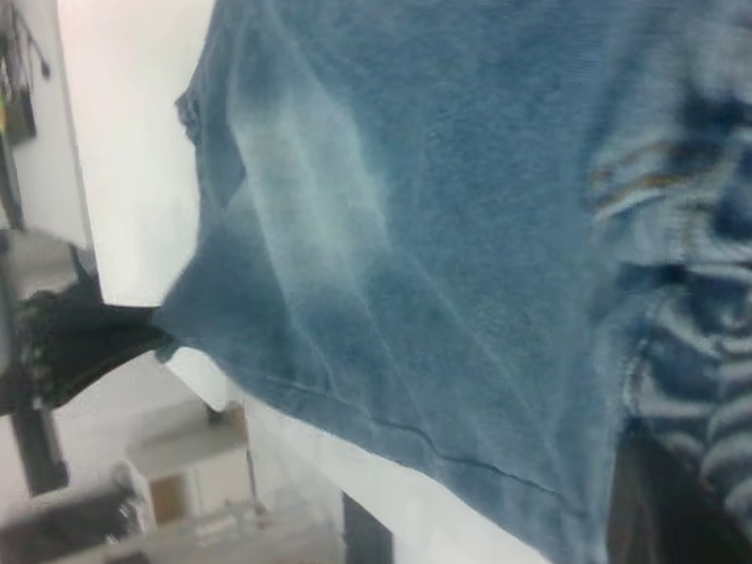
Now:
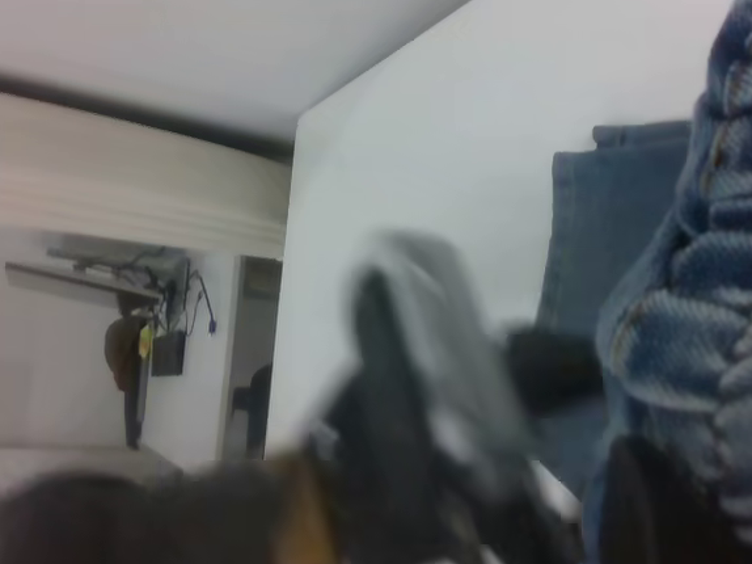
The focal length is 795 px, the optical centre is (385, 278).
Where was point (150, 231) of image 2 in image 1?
out of view
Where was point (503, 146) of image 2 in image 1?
out of view
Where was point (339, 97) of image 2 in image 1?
out of view
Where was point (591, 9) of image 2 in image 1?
out of view
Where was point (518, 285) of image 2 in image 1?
out of view
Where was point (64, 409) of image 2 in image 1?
out of view
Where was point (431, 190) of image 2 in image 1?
out of view
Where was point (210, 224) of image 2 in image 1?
out of view
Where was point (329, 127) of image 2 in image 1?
out of view
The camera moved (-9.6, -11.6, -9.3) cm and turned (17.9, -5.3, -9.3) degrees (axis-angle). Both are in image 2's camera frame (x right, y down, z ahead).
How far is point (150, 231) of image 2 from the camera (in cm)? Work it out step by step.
In image 1: out of view, so can't triangulate
Estimated depth ≈ 101.7 cm
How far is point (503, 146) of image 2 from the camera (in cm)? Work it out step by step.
In image 1: out of view, so can't triangulate
Estimated depth ≈ 59.3 cm
